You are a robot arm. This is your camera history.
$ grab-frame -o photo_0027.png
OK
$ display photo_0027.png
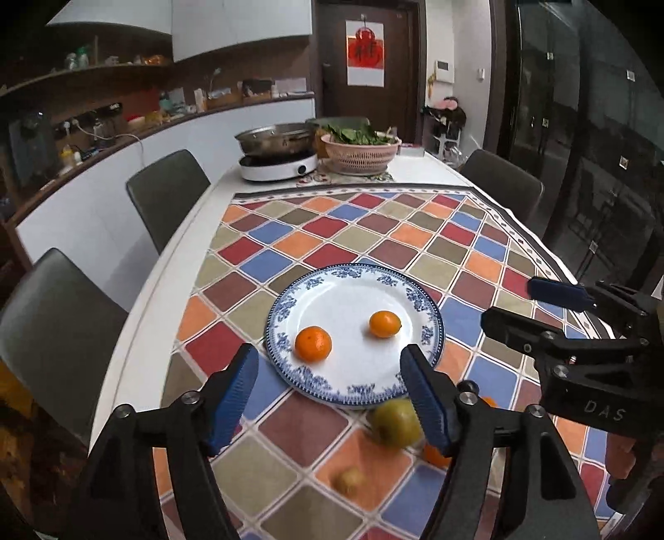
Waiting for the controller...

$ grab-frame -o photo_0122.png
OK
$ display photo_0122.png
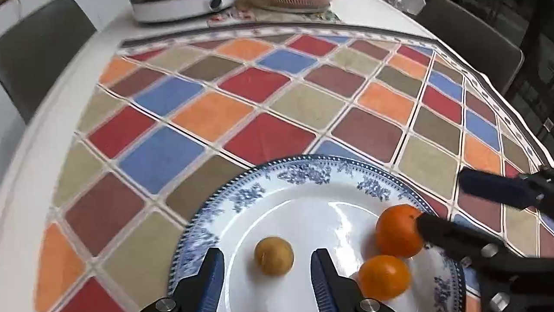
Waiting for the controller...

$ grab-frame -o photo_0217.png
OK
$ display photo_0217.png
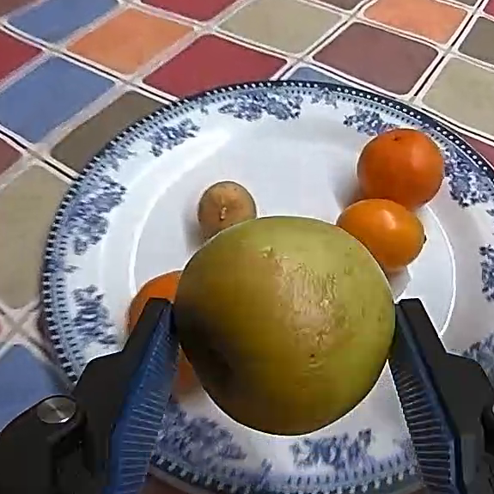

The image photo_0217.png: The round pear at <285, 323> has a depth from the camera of 86 mm.
